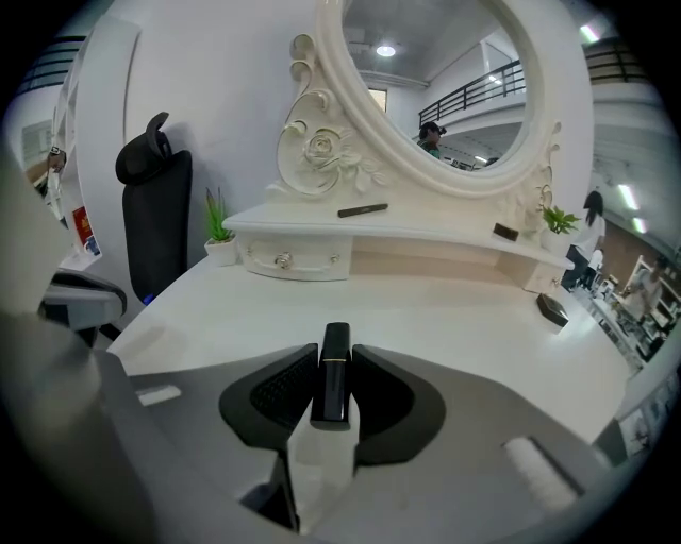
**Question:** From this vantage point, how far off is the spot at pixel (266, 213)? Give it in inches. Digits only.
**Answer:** 8.9

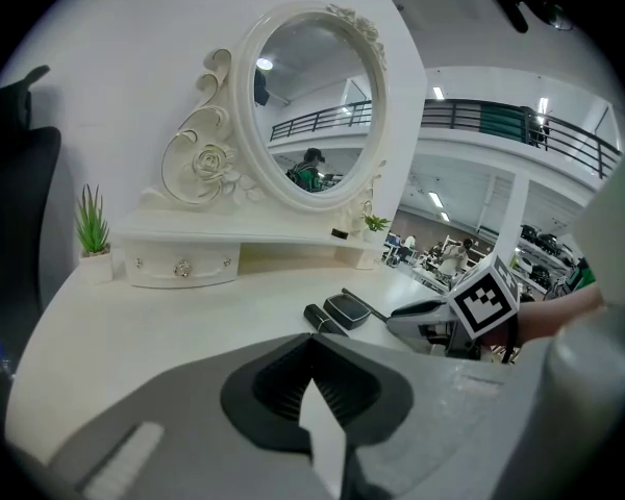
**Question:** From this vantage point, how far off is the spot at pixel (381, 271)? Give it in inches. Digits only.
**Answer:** 23.3

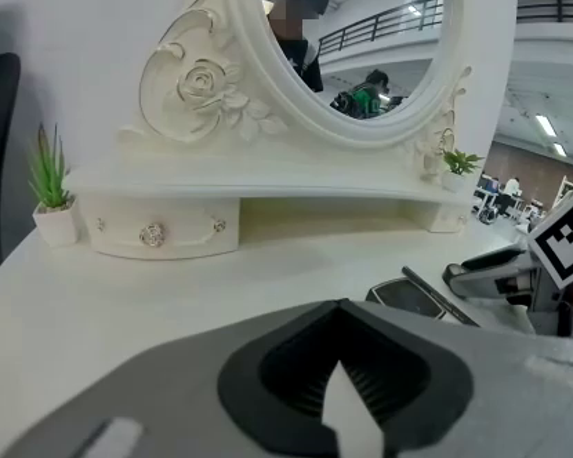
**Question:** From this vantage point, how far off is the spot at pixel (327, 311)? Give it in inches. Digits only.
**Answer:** 3.9

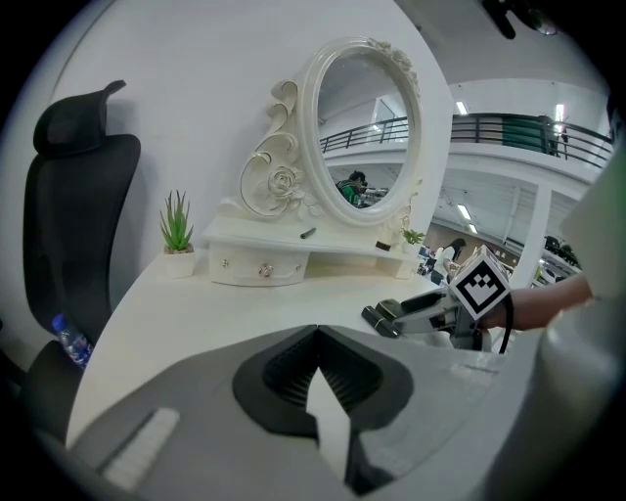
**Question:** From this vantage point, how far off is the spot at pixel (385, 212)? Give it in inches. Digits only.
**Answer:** 19.0

